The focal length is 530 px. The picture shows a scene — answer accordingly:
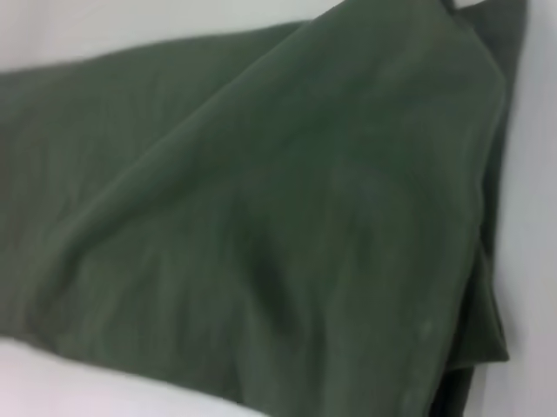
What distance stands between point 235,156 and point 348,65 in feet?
0.264

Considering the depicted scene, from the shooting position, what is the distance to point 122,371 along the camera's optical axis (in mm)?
309

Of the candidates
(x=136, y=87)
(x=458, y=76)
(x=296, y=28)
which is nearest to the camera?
(x=458, y=76)

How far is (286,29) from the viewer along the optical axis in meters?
0.319

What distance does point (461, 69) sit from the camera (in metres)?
0.252

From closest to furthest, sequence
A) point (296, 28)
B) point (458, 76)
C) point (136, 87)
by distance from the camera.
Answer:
1. point (458, 76)
2. point (296, 28)
3. point (136, 87)

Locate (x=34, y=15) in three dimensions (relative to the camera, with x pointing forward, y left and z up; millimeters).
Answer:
(486, 228, 179)

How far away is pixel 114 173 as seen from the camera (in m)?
0.359

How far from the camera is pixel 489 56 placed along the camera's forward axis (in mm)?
245

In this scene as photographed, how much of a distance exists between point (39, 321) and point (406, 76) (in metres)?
0.277

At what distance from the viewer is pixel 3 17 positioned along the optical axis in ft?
1.697

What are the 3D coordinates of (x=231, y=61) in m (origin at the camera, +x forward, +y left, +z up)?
(0.333, 0.033, 0.094)

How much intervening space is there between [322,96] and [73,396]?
0.235 metres

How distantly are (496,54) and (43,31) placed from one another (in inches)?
15.46

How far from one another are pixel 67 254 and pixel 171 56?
0.149 metres

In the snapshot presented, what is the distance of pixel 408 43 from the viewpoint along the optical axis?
26.7 cm

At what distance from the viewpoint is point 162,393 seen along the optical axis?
291mm

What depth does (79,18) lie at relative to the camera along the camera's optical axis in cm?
44.4

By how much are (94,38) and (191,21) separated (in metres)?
0.103

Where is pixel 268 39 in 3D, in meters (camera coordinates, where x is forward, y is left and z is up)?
(0.324, 0.009, 0.105)

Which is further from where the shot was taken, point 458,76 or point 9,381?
point 9,381

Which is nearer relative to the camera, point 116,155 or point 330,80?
point 330,80

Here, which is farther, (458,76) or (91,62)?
(91,62)
